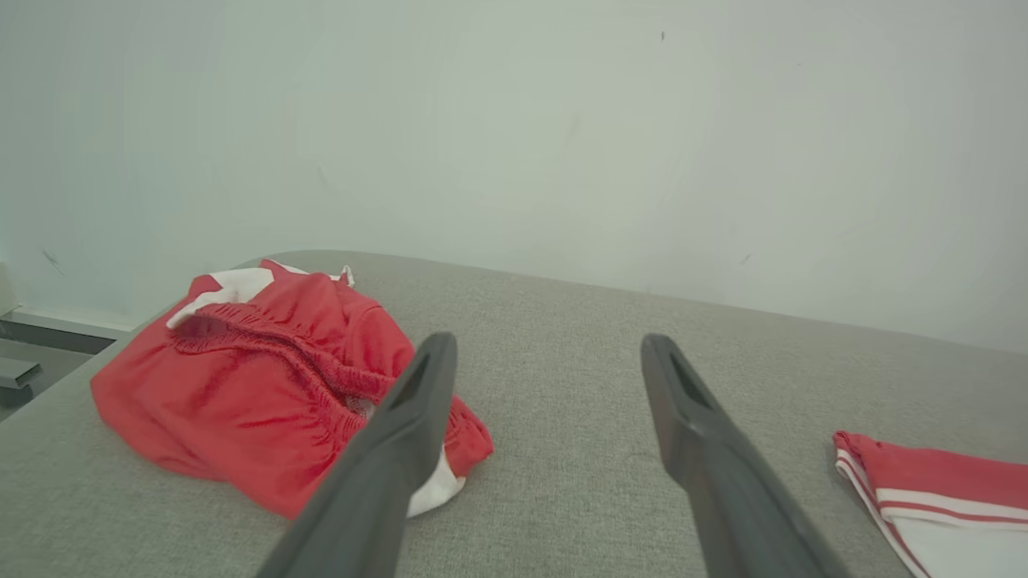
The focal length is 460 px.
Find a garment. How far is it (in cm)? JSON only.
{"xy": [240, 391], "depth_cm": 24.7}
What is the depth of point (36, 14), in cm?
53.7
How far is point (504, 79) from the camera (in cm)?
55.0
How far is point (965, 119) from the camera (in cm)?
53.9
